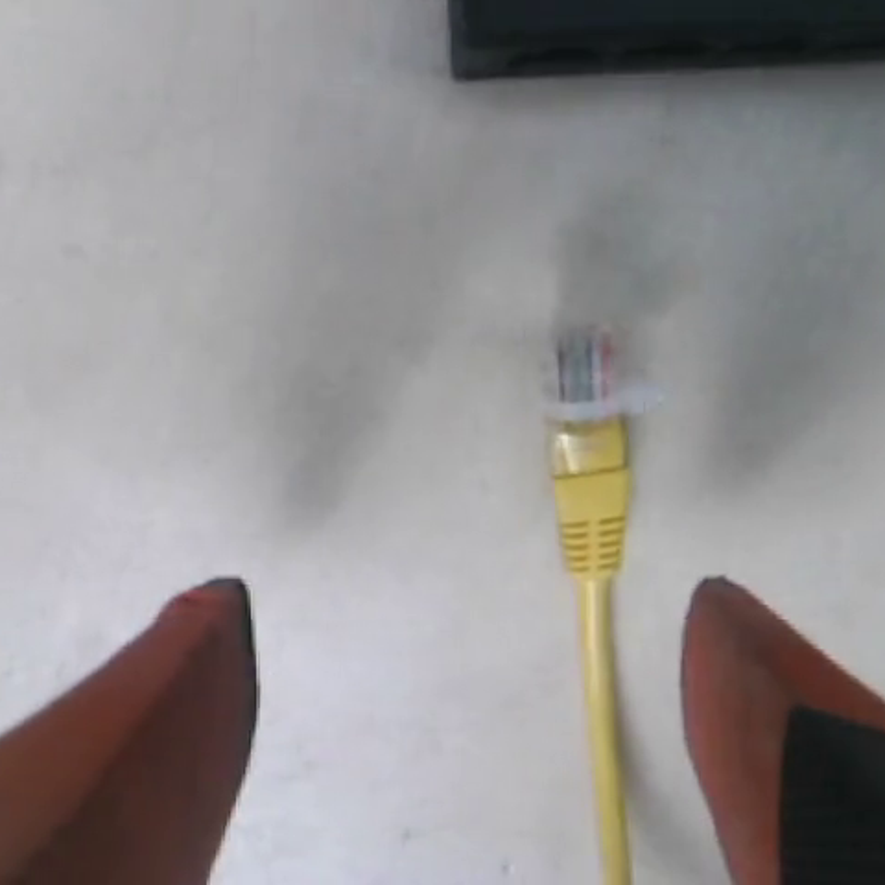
I need the approach-axis distance from the fingertips to the black network box at (500, 37). Use centimetres.
1.3 centimetres
Compute the x-y correction (tool frame, no approach) needed to point the gripper at the black network box at (500, 37).
(1) 0.3 centimetres to the right; 7.4 centimetres down
(2) 0.3 centimetres to the right; 7.4 centimetres up
(2) 0.3 centimetres to the right; 7.4 centimetres up
